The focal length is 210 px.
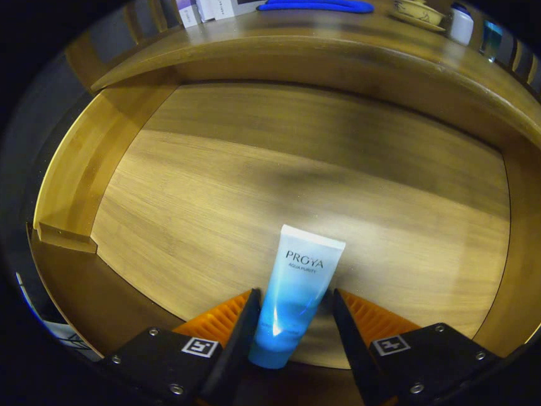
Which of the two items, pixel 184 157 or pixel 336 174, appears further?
pixel 184 157

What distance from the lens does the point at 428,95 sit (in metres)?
0.13

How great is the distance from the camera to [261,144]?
0.613 feet

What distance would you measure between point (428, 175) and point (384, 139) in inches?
2.30

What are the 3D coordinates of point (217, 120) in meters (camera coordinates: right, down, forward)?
(-0.062, -0.105, 0.210)

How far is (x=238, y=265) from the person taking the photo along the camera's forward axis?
15.2cm

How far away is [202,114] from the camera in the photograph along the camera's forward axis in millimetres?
219

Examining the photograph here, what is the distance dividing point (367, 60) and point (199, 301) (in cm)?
28.7

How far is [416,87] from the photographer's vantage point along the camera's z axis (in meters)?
0.13

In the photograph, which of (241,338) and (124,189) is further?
(124,189)

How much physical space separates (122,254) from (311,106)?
272 mm

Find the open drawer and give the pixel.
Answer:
(74, 180)

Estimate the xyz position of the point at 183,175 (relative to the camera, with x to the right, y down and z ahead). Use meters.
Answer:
(-0.087, -0.031, 0.191)

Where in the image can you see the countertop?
(338, 41)

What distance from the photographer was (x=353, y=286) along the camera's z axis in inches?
5.20

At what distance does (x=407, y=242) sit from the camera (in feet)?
0.44

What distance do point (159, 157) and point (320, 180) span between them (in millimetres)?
178

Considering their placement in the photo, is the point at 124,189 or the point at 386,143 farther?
the point at 124,189

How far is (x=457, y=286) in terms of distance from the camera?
0.356ft
